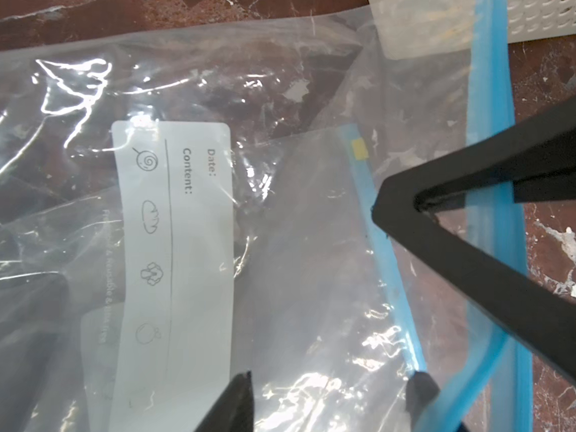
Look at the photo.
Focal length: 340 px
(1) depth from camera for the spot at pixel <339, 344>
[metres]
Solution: Approx. 0.214 m.
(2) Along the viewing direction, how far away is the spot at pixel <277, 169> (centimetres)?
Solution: Approx. 23.0 cm.
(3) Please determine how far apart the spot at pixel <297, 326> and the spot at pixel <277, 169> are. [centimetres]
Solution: Approx. 9.5 cm.
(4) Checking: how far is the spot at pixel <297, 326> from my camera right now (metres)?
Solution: Approx. 0.215 m.
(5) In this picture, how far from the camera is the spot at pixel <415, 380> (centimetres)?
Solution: Approx. 9.9 cm.
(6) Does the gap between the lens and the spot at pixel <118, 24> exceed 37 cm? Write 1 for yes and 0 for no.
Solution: 0
